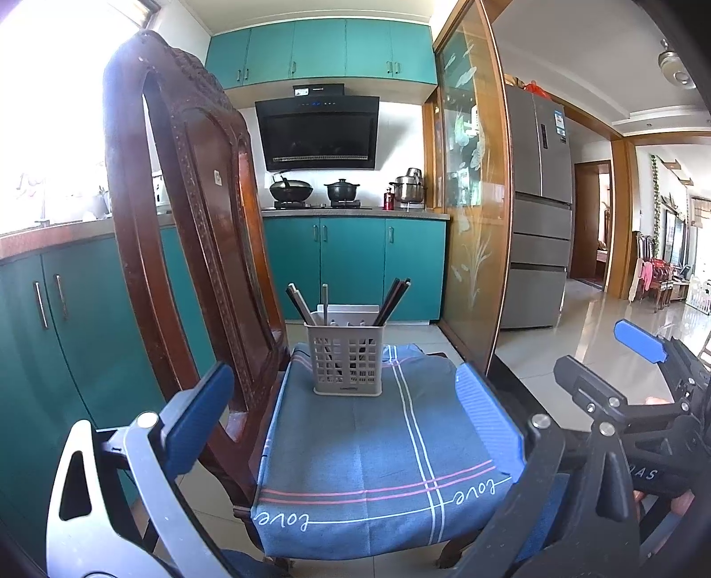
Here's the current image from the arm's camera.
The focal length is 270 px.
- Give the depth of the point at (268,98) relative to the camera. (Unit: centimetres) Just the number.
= 180.9
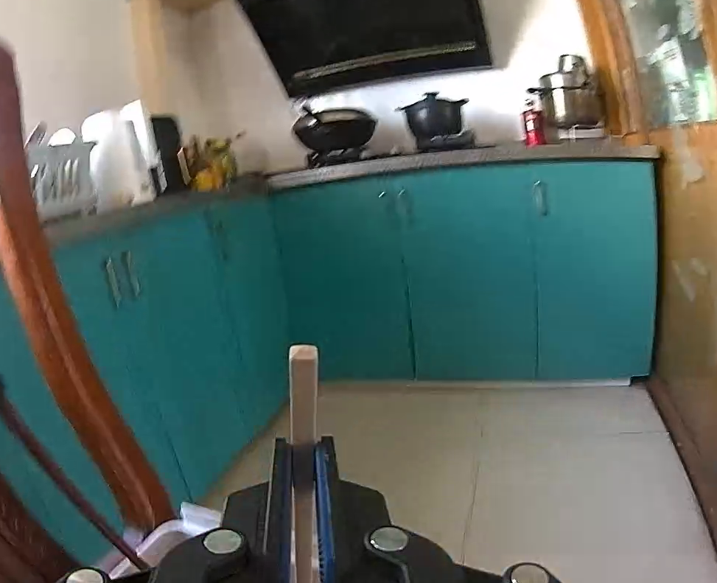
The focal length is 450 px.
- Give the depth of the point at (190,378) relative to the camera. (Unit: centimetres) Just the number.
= 105.8
